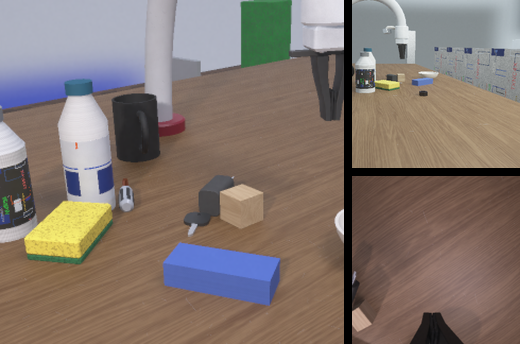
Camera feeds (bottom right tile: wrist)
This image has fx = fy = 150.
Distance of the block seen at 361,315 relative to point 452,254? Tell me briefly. roughly 16cm
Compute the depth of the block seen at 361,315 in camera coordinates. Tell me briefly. Roughly 19cm from the viewpoint.
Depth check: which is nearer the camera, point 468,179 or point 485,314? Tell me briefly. Closer: point 468,179
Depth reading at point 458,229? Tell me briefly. Roughly 22cm from the viewpoint.
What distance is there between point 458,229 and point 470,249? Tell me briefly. Estimated: 4cm.
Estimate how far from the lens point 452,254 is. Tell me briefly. The depth is 22cm.
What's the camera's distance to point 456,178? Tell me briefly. Somewhere near 21cm.
